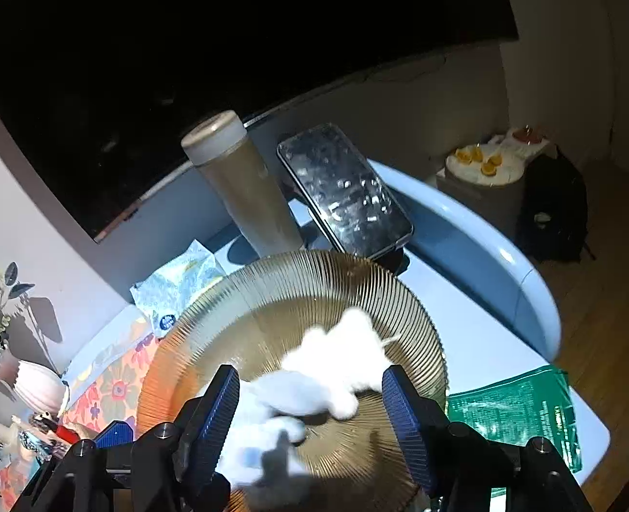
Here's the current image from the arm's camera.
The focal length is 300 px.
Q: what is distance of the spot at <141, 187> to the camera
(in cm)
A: 32.9
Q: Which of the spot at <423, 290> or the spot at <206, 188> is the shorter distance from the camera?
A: spot at <423, 290>
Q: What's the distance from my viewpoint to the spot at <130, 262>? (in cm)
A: 46.3
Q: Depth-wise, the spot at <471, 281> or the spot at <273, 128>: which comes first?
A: spot at <471, 281>
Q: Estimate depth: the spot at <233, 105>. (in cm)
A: 33.8
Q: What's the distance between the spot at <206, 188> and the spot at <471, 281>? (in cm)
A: 42.0
